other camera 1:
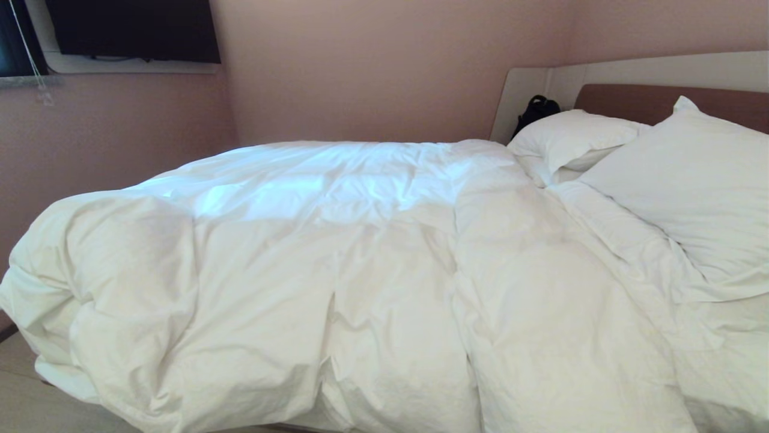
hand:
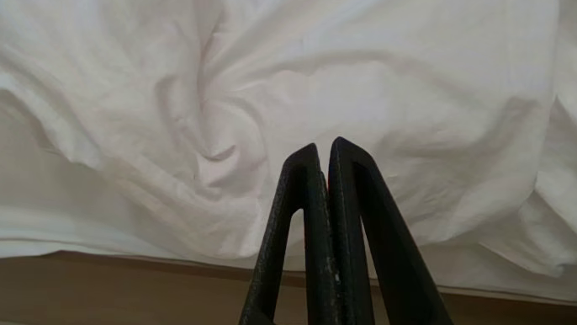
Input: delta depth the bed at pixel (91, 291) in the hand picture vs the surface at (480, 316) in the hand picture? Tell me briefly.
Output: My estimate is 0.145 meters.
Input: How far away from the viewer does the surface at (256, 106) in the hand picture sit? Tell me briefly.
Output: Roughly 0.375 meters.
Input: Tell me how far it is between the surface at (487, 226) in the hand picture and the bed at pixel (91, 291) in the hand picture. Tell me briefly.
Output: Around 0.578 meters, point to point.
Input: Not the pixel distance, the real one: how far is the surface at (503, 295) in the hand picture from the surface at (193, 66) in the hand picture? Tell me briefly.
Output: Close to 0.412 meters.
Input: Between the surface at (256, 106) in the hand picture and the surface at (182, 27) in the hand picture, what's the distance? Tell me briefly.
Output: Best guess: 0.071 meters.
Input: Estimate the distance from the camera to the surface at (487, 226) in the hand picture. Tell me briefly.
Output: Roughly 0.439 meters from the viewpoint.
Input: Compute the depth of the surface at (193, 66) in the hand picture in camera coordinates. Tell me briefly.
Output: Estimated at 0.357 meters.
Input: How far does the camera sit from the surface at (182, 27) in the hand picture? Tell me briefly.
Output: I'd estimate 0.366 meters.
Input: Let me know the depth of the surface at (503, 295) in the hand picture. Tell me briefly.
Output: About 0.575 meters.
